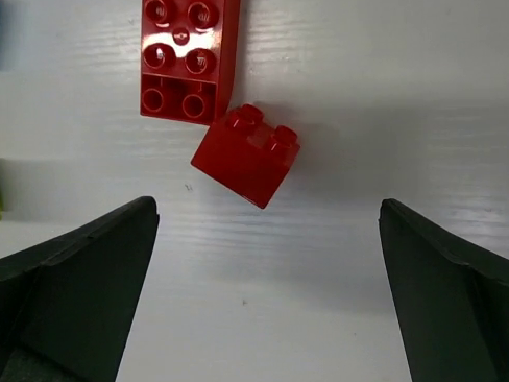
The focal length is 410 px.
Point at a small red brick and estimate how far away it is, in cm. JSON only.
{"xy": [244, 157], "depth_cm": 14.2}
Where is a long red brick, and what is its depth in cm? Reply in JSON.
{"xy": [182, 31], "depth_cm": 14.4}
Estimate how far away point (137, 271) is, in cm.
13.1
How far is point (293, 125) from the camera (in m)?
0.167
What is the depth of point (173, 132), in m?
0.177
